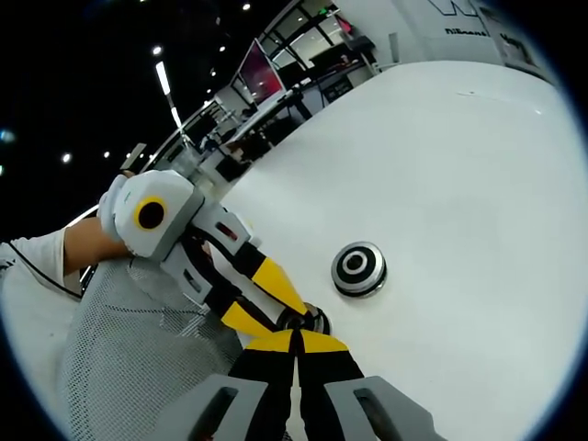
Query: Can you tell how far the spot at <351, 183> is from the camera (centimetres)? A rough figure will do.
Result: Approximately 23 cm.
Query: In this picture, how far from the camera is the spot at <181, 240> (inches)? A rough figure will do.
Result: 6 in or so.
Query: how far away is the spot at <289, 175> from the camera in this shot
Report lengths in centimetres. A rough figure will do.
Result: About 35 cm.
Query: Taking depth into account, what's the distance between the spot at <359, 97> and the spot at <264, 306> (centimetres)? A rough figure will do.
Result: Close to 61 cm.
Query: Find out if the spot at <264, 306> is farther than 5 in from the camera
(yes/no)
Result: Yes
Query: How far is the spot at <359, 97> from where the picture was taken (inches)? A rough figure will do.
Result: 18 in or so.
